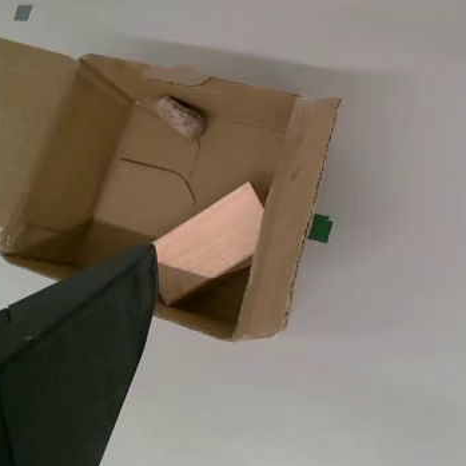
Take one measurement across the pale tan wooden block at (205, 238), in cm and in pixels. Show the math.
Physical size ≈ 6.0 cm
Edge pixels: (191, 217), (226, 271)
Size in the image = sqrt((226 - 191)^2 + (271 - 217)^2) = 64 px
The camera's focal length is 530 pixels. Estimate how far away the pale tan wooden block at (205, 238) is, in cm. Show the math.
Depth = focal length * physical size / size in the image = 530 * 6.0 / 64 = 49.7 cm
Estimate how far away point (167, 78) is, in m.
0.45
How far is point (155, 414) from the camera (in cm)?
50.4
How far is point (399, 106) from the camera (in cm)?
52.2
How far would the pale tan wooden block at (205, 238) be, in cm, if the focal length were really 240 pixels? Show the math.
Depth = focal length * physical size / size in the image = 240 * 6.0 / 64 = 22.5 cm
